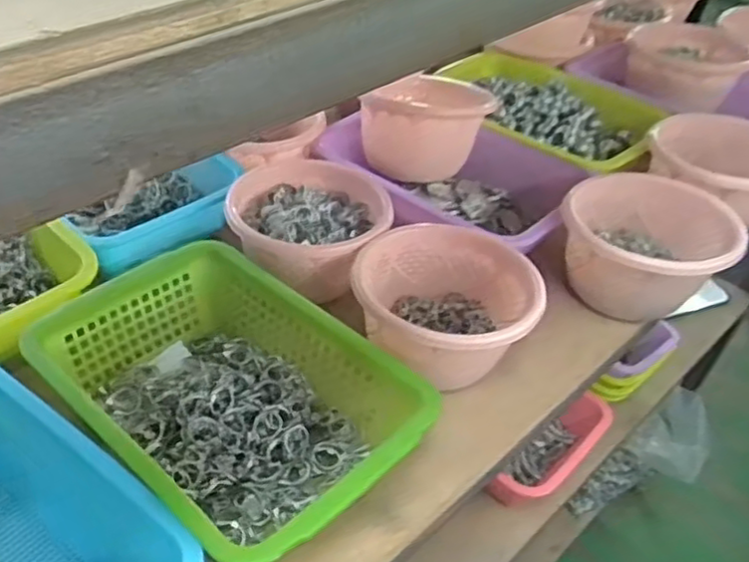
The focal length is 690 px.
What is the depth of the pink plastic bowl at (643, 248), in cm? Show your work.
Endpoints: (564, 248), (747, 248)
True span ~ 18.2 cm
Span in the image = 747 - 564 = 183 px
Depth = focal length * true span / span in the image = 690 * 18.2 / 183 = 68.6 cm
